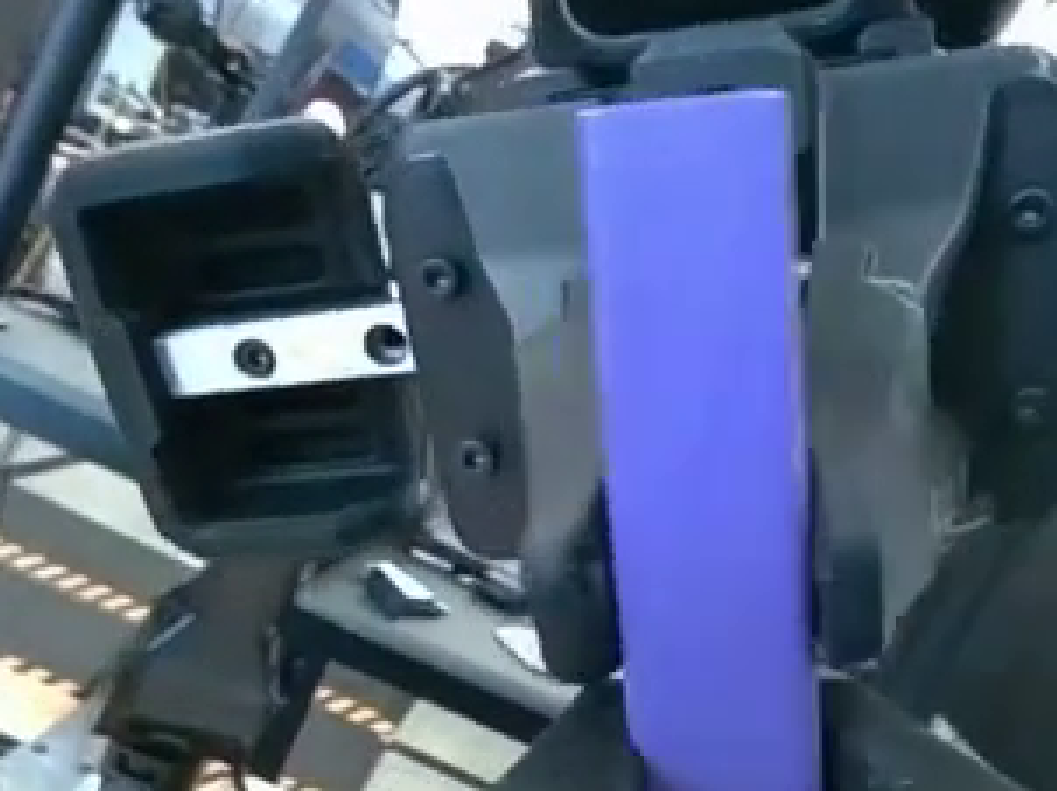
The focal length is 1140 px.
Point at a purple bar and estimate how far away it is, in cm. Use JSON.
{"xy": [680, 155], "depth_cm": 8.1}
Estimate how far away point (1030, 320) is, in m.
0.14
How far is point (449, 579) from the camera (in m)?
1.21
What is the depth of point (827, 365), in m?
0.11
